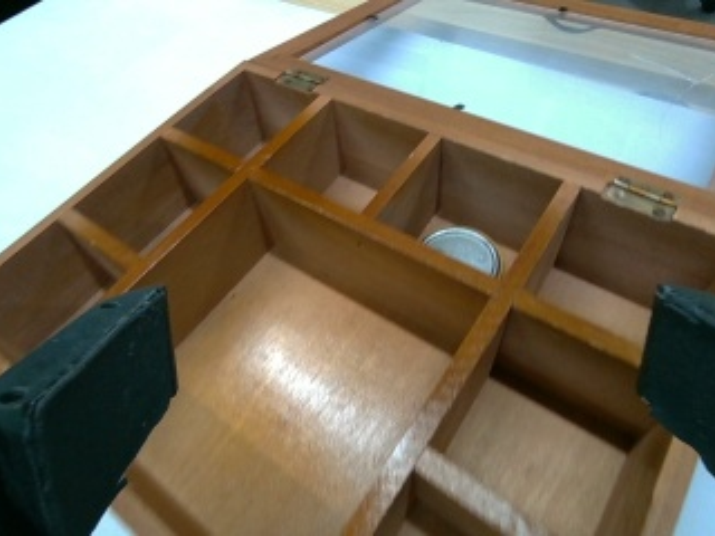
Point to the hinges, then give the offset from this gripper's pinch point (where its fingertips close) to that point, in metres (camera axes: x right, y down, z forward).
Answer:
[640,199], offset (0.100, -0.035, 0.074)

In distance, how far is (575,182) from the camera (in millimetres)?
193

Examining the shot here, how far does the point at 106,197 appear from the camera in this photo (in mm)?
235

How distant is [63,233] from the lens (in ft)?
0.740

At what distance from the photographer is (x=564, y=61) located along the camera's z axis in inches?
12.43

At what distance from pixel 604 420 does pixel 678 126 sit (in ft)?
0.609

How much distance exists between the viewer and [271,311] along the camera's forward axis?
234 mm

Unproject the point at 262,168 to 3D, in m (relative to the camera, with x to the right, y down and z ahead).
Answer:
(-0.043, -0.045, 0.222)

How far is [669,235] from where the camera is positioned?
0.601 ft

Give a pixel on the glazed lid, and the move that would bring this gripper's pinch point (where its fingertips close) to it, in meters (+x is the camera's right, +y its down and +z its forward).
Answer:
(584,77), offset (0.134, -0.130, 0.193)

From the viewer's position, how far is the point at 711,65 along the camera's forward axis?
11.16 inches

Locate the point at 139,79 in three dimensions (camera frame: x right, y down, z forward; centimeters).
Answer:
(-17.0, -14.7, 37.7)

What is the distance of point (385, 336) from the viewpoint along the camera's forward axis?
0.717 ft

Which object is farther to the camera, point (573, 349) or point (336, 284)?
point (336, 284)

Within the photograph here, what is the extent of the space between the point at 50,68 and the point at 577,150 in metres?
0.420

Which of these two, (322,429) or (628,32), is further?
(628,32)

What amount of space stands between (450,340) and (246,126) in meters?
0.179
